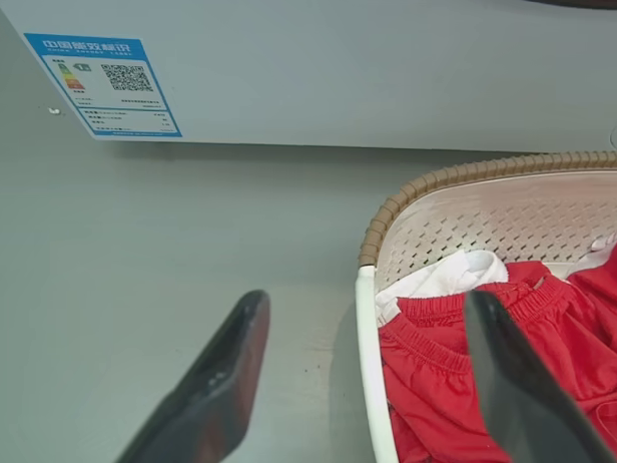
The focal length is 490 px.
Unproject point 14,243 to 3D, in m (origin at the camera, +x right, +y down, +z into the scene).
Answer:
(-0.241, 0.011, 0.427)

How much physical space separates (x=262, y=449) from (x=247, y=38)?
0.288 metres

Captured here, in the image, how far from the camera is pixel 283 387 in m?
0.382

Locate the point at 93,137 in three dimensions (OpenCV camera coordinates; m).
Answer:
(-0.178, -0.077, 0.440)

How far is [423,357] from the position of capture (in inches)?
12.70

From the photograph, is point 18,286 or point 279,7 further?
point 18,286

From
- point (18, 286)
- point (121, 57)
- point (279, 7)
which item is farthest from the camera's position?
point (18, 286)

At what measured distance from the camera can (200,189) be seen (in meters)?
0.455

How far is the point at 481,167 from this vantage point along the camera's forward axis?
29.0 centimetres

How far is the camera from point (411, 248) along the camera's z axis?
1.092ft

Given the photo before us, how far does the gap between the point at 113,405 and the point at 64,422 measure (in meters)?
0.036

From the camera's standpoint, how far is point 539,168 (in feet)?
0.948

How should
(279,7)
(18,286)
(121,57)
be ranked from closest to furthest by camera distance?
(279,7), (121,57), (18,286)

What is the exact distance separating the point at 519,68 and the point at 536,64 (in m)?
0.011

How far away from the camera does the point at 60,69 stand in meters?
0.362

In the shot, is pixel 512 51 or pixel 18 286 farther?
pixel 18 286

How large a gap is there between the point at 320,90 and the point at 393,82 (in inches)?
2.10

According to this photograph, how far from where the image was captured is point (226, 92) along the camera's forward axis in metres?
0.376

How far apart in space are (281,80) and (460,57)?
4.87 inches

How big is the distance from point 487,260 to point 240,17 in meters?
0.239

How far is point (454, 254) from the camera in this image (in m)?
0.366

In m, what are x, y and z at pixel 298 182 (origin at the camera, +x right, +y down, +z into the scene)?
(-0.007, -0.044, 0.462)
